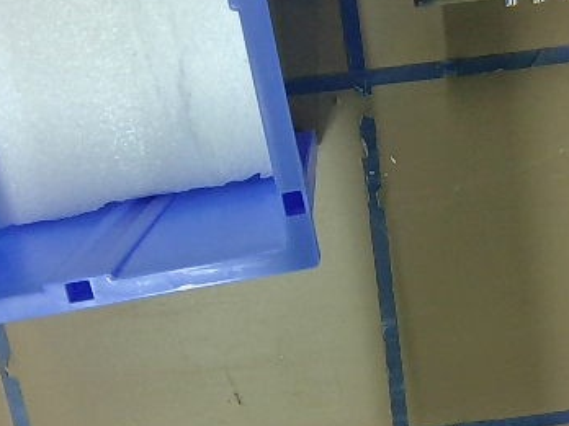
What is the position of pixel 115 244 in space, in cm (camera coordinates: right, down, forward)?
(-7.9, 1.4, 37.2)

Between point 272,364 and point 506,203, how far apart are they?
0.180m

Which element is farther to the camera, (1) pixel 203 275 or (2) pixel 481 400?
(2) pixel 481 400

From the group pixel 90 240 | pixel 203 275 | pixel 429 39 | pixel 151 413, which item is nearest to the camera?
pixel 203 275

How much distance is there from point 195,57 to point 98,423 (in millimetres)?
252

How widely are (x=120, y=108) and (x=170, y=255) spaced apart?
0.376ft

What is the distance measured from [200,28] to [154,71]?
0.033m

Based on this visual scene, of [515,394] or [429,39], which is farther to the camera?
[515,394]

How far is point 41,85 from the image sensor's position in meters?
0.419

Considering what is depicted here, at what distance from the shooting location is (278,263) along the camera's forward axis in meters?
0.319

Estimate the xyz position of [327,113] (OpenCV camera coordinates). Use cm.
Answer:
(2.5, -5.8, 44.0)

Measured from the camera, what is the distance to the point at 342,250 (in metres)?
0.466

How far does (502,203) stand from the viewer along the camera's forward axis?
45.0 centimetres

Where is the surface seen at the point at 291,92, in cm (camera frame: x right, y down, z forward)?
(0.4, -6.9, 43.8)

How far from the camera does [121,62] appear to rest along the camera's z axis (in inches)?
16.27

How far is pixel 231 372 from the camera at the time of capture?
49.7 cm

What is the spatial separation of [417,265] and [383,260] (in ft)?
0.071

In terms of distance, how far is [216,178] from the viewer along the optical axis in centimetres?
42.8

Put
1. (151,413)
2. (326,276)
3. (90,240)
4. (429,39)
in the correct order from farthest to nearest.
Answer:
(151,413)
(326,276)
(429,39)
(90,240)

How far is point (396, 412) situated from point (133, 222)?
0.720ft

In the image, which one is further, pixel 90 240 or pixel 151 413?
pixel 151 413

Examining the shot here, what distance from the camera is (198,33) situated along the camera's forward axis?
0.406 m

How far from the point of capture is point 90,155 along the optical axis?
1.406 feet
